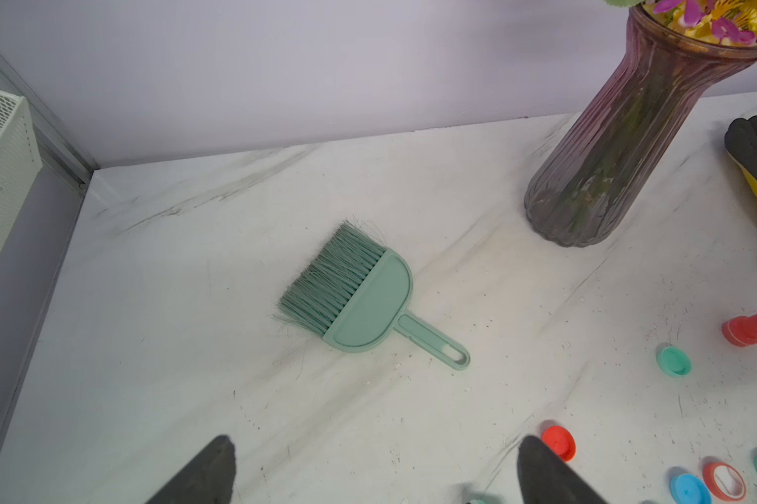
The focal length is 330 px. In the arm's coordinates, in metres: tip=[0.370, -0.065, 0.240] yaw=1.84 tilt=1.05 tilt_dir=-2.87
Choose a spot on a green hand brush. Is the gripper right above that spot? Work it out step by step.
Green hand brush: pixel (347, 298)
Going straight down, the gripper lands at: (382, 483)
Offset right in the picture ≈ -0.037 m
Offset up in the picture ≈ 0.156 m
Picture right, in the arm's axes = (cos(yaw), sin(yaw)) = (cos(1.84), sin(1.84)) = (-0.266, 0.964)
Picture up, in the arm's axes = (-sin(yaw), cos(yaw)) = (-0.964, -0.266)
Move = offset right · picture right + offset up · picture up = -0.037 · (-0.266, 0.964) + 0.156 · (-0.964, -0.266) = (-0.141, -0.077) m
New position = tip + move = (0.370, -0.065) + (-0.141, -0.077) = (0.229, -0.142) m
Length of the move = √((-0.141)² + (-0.077)²) = 0.161 m
Lined up (within 0.02 m)? 0.161 ≥ 0.02, so no
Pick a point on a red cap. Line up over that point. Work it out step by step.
Red cap: pixel (558, 438)
Going straight down, the gripper lands at: (382, 483)
Offset right in the picture ≈ 0.156 m
Offset up in the picture ≈ 0.031 m
Picture right, in the arm's axes = (cos(yaw), sin(yaw)) = (cos(1.84), sin(1.84)) = (-0.266, 0.964)
Picture up, in the arm's axes = (-sin(yaw), cos(yaw)) = (-0.964, -0.266)
Move = offset right · picture right + offset up · picture up = 0.156 · (-0.266, 0.964) + 0.031 · (-0.964, -0.266) = (-0.071, 0.142) m
New position = tip + move = (0.370, -0.065) + (-0.071, 0.142) = (0.299, 0.077) m
Length of the move = √((-0.071)² + 0.142²) = 0.159 m
Lined up to begin with (within 0.02 m)? 0.159 ≥ 0.02, so no
